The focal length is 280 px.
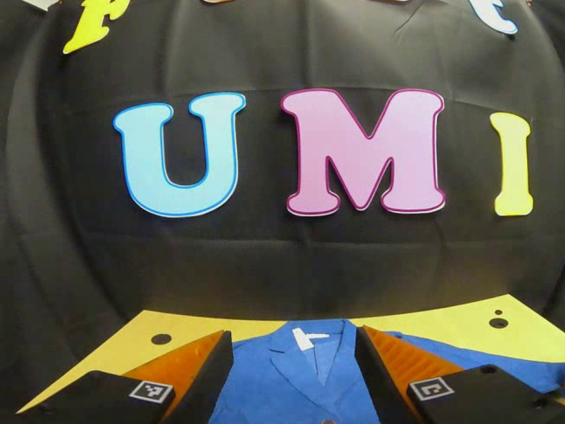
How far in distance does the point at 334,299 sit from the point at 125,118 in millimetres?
759

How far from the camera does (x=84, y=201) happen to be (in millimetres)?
683

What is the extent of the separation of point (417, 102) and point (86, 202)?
3.062 ft

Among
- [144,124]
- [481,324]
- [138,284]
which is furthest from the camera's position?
[138,284]

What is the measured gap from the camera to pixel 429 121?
1.721ft

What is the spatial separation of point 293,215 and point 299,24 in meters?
0.547

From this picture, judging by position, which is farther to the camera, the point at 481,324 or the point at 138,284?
the point at 138,284

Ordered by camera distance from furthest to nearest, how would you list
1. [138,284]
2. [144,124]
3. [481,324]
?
1. [138,284]
2. [144,124]
3. [481,324]

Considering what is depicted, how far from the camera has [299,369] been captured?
41.9 centimetres

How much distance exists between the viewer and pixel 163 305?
2.411 ft

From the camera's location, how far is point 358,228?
605mm

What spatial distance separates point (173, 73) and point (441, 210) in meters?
0.758

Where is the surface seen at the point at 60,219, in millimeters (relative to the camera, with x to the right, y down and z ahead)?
(-715, 26, 678)

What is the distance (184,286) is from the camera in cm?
70.9

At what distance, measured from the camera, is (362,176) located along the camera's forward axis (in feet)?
1.882

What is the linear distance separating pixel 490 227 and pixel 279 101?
24.52 inches

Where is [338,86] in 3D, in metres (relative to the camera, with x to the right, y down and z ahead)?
(0.125, -0.322, 0.559)

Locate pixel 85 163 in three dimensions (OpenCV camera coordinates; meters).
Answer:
(-0.582, -0.160, 0.654)

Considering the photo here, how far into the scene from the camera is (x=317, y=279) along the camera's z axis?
0.651 metres

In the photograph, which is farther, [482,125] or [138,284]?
[138,284]

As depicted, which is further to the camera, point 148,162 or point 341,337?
point 148,162

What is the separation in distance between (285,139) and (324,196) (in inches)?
6.59

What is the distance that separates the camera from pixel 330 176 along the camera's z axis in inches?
23.25
